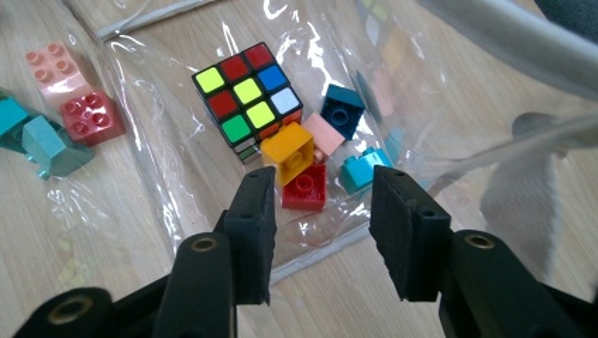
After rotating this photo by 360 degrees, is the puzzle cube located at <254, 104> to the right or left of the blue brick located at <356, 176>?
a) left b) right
a
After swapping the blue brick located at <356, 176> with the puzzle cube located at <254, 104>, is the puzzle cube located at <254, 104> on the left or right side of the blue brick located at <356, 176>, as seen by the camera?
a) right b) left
a
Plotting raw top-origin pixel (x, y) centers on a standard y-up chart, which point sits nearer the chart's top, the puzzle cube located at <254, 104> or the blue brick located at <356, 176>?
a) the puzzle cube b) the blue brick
b
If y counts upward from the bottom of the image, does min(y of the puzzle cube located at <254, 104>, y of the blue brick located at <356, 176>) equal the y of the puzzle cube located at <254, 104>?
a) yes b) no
b
